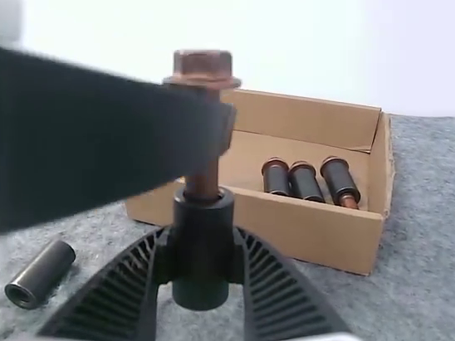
If your gaze crosses the photo side to side and lands on the loose sleeve located at 40,274 later than the bolt located at 202,177, which edge is it heading toward, right or left?
1. left
2. right
1.
Assuming identical actual sizes, which would cover more pixels: the loose sleeve located at 40,274 or the black sleeve located at 202,247?
1. the loose sleeve
2. the black sleeve
2.
Suppose the loose sleeve located at 40,274 is rotated so it points at the bolt located at 202,177. Does it then point left or right in the camera's view?
1. left
2. right
2.
If you index the photo as a matrix with rows counted from the top, does the black sleeve located at 202,247 sit in a later row than the bolt located at 202,177?
1. no
2. yes
2.
